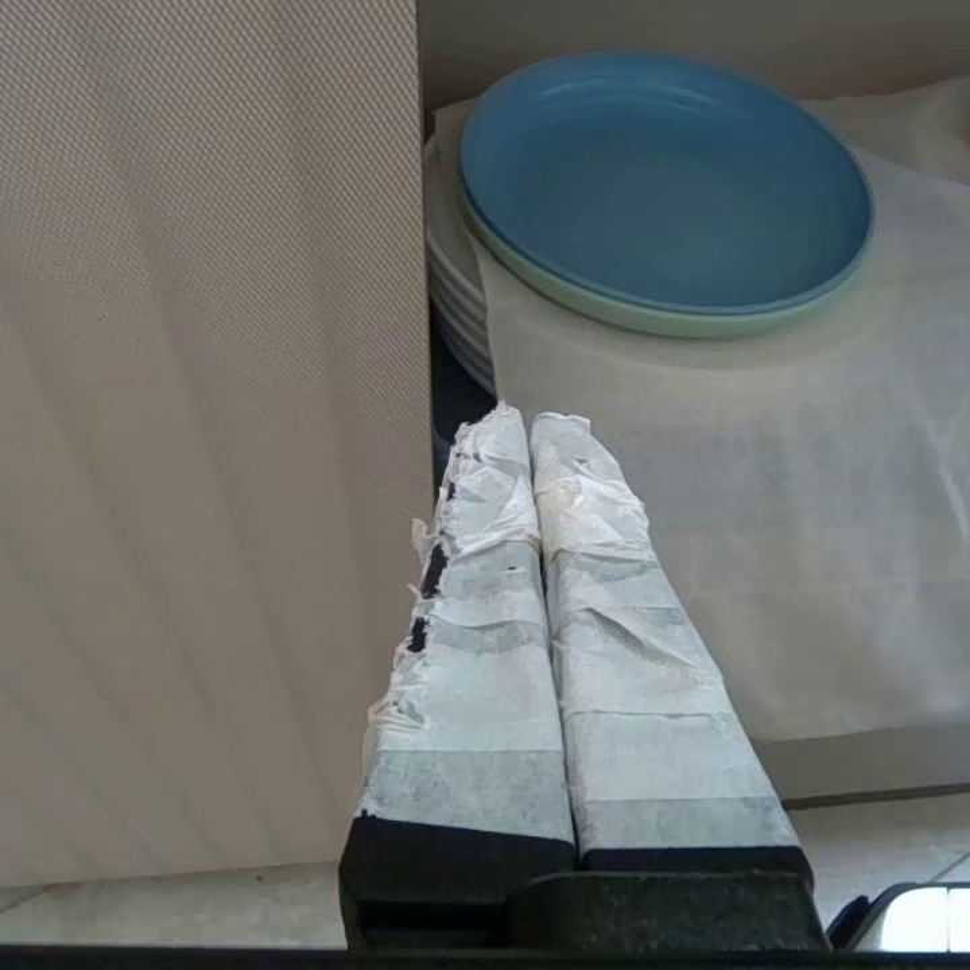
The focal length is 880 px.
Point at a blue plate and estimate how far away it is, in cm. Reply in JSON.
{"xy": [663, 182], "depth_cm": 42.9}
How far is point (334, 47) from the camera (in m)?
0.202
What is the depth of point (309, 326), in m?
0.263
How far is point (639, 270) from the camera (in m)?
0.384
